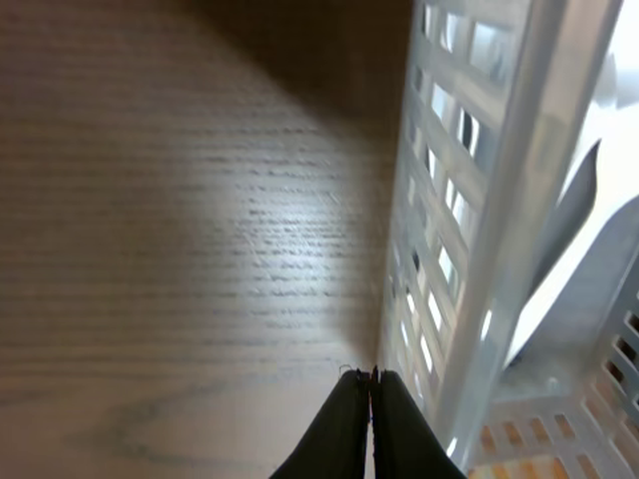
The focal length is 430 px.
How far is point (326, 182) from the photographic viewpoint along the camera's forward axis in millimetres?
141

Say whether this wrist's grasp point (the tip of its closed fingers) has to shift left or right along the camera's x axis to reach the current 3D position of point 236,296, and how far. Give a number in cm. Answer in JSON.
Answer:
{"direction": "left", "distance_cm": 4.0}

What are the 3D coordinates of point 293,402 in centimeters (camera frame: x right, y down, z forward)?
(-1.1, 7.4, 19.8)

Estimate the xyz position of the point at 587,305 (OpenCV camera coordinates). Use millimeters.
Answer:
(117, 29, 176)

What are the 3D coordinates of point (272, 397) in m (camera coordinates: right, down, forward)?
(-0.020, 0.070, 0.195)

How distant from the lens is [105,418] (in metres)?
0.19

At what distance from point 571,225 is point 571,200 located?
0.034ft

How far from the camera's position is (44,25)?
0.371ft

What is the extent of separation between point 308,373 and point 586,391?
0.442 feet

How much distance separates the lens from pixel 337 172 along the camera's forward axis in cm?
13.9

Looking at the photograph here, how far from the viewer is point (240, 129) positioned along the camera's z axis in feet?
0.43

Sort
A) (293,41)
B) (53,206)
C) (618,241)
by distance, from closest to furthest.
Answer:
(293,41) → (53,206) → (618,241)

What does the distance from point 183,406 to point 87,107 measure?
128mm

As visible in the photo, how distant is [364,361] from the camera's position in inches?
7.39

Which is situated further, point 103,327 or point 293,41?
point 103,327

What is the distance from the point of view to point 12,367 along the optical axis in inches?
6.77

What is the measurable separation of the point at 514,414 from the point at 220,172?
17.4 cm

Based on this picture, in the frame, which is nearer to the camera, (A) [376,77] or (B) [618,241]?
(A) [376,77]

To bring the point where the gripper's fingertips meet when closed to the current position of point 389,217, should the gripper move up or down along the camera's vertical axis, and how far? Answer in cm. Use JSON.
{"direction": "up", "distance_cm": 4.2}

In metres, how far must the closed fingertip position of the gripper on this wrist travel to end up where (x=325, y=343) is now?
0.09

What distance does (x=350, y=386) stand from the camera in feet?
0.27

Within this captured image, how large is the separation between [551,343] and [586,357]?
0.02 meters

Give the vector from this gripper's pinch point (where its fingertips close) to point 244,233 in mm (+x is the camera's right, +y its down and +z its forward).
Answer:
(-34, -36, 54)

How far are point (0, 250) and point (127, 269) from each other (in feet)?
0.12

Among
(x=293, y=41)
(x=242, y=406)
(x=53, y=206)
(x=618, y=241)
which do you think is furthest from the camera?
(x=242, y=406)

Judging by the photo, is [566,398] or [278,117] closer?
[278,117]

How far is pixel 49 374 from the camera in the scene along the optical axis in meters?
0.17
